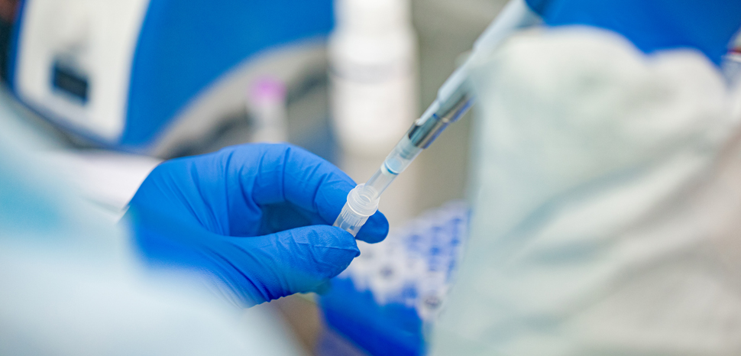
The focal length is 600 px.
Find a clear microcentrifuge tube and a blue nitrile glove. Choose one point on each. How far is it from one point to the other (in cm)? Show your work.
Clear microcentrifuge tube: at (357, 208), depth ≈ 30.8 cm
Blue nitrile glove: at (250, 220), depth ≈ 33.0 cm
Difference across the image ≈ 6.0 cm
Depth difference = 33.0 − 30.8 = 2.2 cm
Total distance = √(difference across the image² + depth difference²) = √(6.0² + 2.2²) = 6.4 cm
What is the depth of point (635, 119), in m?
0.270
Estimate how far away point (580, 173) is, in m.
0.272
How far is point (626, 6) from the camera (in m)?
0.309
